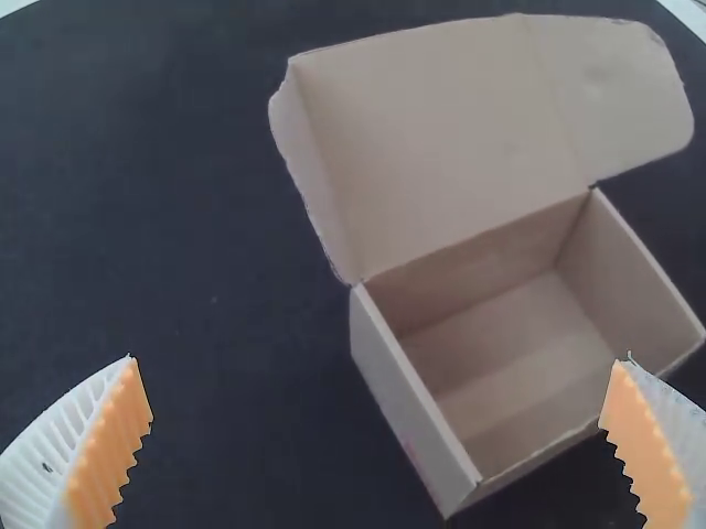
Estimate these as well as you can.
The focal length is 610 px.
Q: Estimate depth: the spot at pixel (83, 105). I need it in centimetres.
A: I'd estimate 53.0 centimetres.
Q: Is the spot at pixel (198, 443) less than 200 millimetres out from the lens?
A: No.
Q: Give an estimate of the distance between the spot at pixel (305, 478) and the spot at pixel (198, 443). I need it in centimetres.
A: Looks like 7.1 centimetres.
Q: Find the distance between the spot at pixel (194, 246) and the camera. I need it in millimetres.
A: About 440 millimetres.
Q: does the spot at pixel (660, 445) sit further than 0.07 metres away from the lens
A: Yes.
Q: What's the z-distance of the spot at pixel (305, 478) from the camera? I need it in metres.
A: It's 0.349 metres away.
